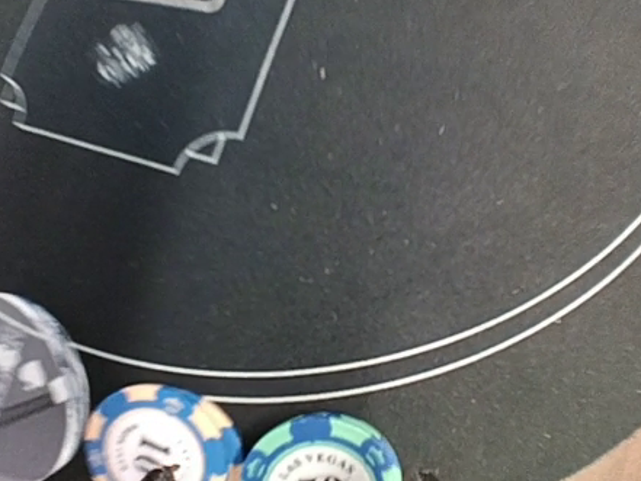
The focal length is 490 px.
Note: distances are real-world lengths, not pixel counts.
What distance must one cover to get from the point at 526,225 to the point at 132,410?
114mm

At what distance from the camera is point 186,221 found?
12.5cm

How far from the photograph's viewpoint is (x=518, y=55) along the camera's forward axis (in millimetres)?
126

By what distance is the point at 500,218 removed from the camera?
4.83 inches

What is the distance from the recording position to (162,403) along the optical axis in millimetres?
115

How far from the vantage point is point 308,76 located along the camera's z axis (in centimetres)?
12.8

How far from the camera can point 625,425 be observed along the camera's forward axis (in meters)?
0.116

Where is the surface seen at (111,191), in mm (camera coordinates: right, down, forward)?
(-58, -14, 127)

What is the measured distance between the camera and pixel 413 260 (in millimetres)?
123

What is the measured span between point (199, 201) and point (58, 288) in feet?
0.161

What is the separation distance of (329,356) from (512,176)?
67 mm

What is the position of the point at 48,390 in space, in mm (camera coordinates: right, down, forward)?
(-75, 42, 117)

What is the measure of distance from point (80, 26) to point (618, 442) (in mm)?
206

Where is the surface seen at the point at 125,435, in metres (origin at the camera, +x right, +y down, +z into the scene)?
(-0.051, 0.052, 0.115)

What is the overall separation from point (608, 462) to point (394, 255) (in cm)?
9.1

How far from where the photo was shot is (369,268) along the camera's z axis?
0.123 meters

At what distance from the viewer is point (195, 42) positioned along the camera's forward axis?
130 millimetres

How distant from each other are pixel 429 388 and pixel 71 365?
0.096 meters
